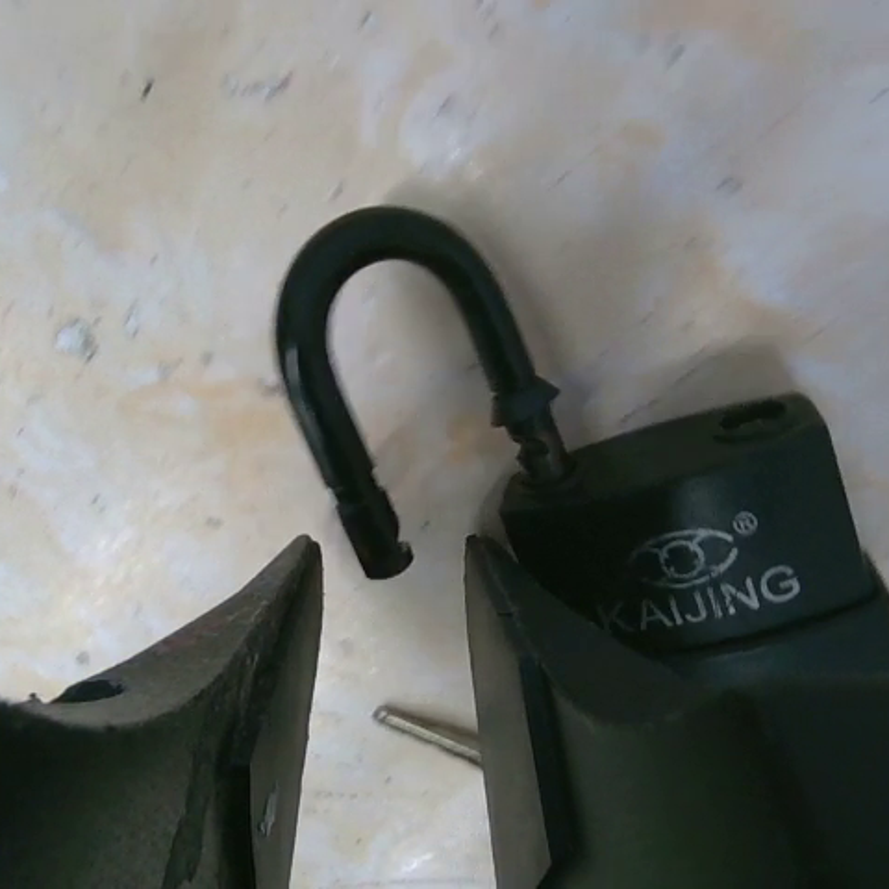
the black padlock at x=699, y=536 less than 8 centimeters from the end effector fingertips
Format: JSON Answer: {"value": true}
